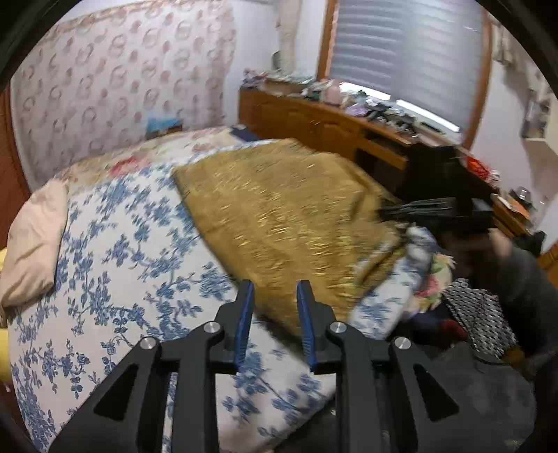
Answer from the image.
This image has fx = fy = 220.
I want to know how far the surface at (174, 352) is from the camera.
6.4 cm

If I'm looking through this camera, how far away is the surface at (185, 99)?
167.7 cm

Has the surface at (178, 242) got more than 20 cm of space between it and the camera? Answer yes or no.
yes

Compare the surface at (344, 123) with the surface at (343, 231): which one is closer to the camera?
the surface at (343, 231)

